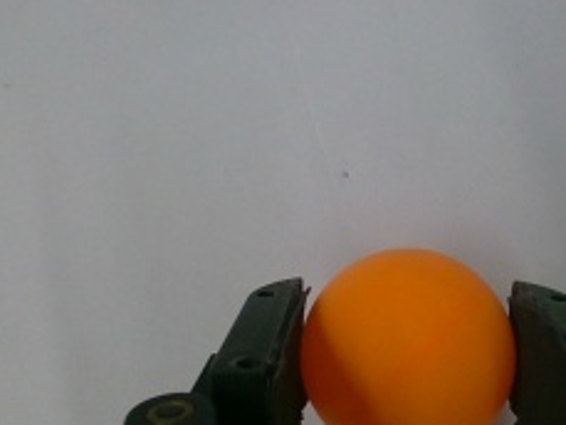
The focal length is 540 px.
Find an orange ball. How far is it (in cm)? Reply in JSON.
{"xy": [409, 357], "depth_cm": 7.2}
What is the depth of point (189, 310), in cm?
13.7
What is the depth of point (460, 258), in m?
0.131
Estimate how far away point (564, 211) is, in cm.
13.0
